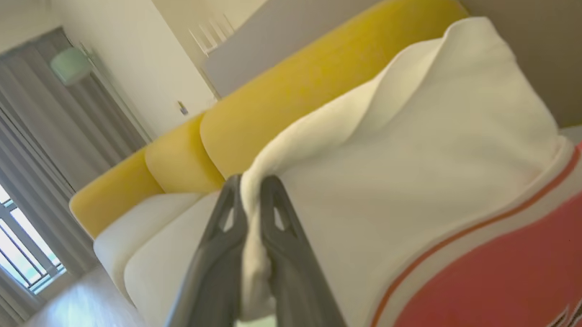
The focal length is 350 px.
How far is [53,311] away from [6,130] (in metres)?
1.61

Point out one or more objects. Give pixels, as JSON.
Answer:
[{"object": "white sleeve", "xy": [424, 156]}]

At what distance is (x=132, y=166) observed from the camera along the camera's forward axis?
8.111 feet

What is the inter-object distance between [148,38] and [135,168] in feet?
3.21

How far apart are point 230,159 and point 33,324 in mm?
2392

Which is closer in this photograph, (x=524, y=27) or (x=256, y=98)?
(x=524, y=27)

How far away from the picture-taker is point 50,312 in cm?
250.5

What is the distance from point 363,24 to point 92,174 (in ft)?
10.21

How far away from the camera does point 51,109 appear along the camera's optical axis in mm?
2980

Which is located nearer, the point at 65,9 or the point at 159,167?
the point at 159,167

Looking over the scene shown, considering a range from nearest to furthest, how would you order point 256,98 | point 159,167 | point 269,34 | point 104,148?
1. point 256,98
2. point 269,34
3. point 159,167
4. point 104,148

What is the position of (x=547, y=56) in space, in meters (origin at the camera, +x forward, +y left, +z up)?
(0.779, -0.536, 0.225)

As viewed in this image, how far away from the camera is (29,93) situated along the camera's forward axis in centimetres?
289.4

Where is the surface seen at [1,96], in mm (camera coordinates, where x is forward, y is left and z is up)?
(2772, 2534, 593)

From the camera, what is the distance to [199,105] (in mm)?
2041

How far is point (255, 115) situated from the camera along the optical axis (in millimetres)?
1135

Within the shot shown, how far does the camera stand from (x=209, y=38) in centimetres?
176.9

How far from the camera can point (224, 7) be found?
1765 mm
